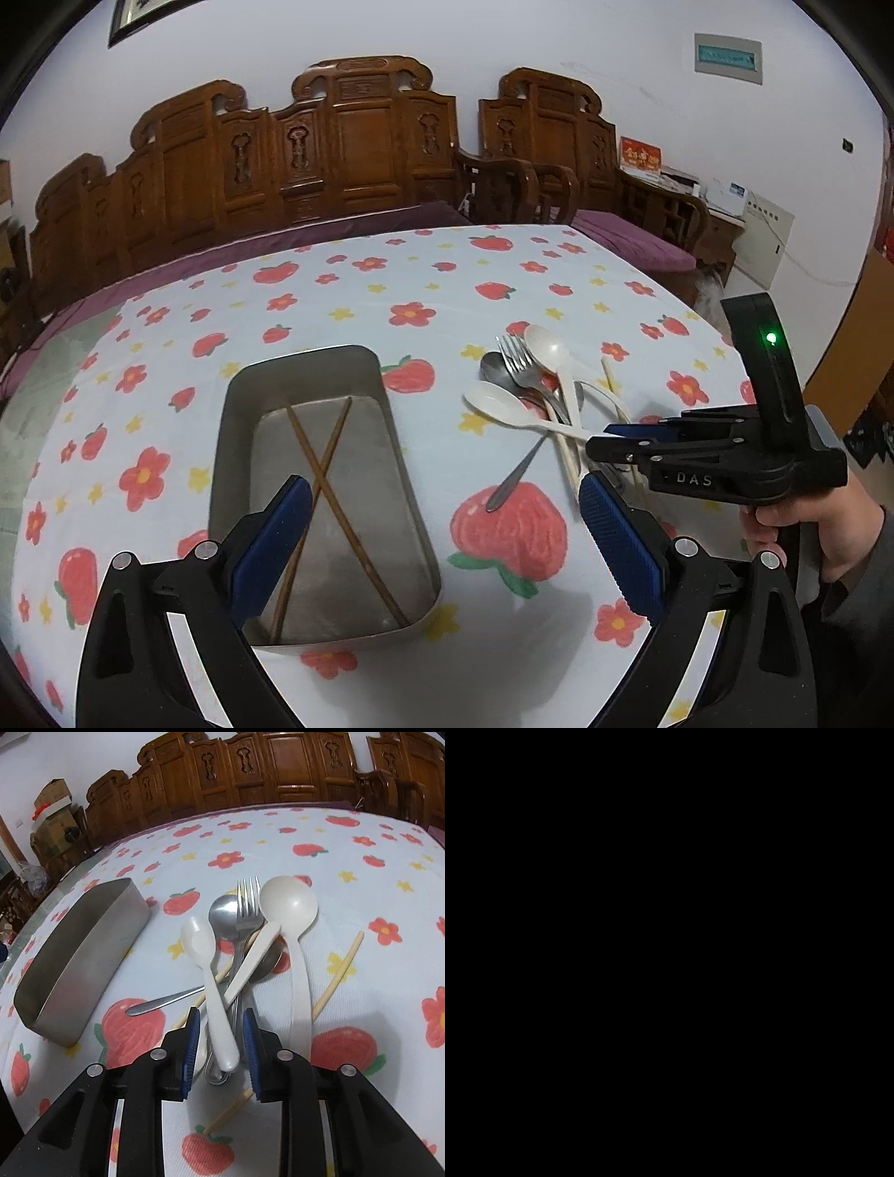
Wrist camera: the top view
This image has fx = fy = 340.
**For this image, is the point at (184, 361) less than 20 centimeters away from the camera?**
no

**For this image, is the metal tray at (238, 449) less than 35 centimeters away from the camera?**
yes

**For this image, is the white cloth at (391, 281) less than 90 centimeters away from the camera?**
yes

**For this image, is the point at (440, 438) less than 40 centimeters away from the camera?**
yes

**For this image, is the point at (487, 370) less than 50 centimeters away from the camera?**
yes

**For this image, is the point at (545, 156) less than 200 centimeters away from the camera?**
yes

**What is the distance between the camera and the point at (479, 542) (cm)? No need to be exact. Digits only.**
21

